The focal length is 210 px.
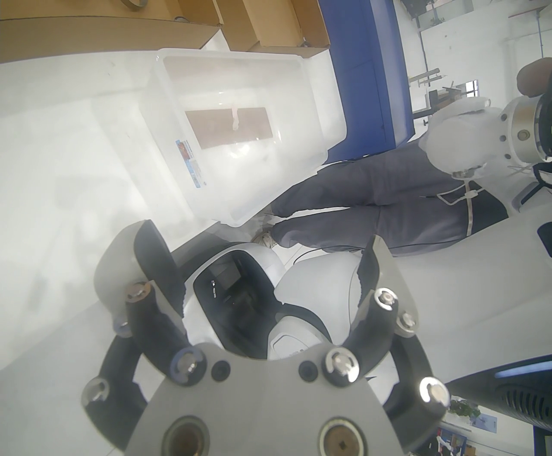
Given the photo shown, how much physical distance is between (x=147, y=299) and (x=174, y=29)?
340 mm

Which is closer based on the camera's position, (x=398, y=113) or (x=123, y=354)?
(x=123, y=354)

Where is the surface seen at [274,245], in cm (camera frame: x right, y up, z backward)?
(3.8, -10.4, -128.1)

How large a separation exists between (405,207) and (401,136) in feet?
1.074

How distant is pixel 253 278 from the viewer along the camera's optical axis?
2.943 feet

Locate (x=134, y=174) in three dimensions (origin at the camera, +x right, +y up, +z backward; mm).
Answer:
(-170, 68, -258)

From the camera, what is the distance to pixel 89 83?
222 mm

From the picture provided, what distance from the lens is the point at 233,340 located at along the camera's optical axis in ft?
2.506

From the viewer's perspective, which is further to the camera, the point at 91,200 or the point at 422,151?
the point at 422,151

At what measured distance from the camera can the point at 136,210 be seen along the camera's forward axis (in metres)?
0.258

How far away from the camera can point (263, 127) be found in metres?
0.435

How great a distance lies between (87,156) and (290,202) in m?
0.918

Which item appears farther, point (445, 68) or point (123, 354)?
point (445, 68)

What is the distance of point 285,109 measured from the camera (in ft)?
1.605

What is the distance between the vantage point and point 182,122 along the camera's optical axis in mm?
203

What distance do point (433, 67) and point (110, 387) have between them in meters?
8.094

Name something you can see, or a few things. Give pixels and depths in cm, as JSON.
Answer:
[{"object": "brown card", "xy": [228, 127], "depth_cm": 36.9}, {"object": "bin", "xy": [173, 143], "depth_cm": 24.8}]

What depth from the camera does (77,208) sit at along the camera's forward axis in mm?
217
